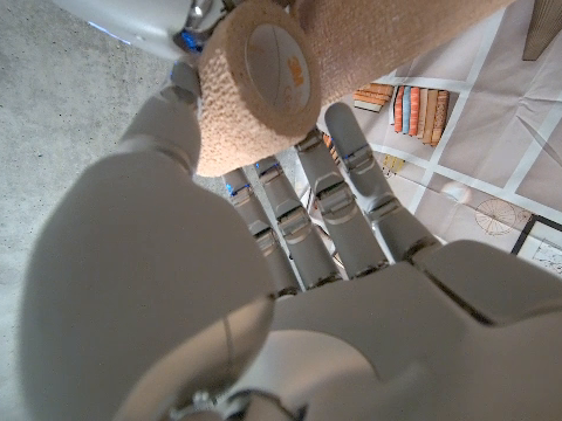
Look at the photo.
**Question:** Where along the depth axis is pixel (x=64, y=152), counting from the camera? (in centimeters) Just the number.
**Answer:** 62.2

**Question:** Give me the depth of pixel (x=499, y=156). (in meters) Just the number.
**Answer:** 0.497

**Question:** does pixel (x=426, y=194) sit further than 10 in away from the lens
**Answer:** yes

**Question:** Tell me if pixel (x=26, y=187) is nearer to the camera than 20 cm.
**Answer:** no

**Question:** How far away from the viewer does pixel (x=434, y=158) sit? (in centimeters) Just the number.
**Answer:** 59.7

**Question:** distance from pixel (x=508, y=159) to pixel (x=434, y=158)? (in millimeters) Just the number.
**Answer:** 134

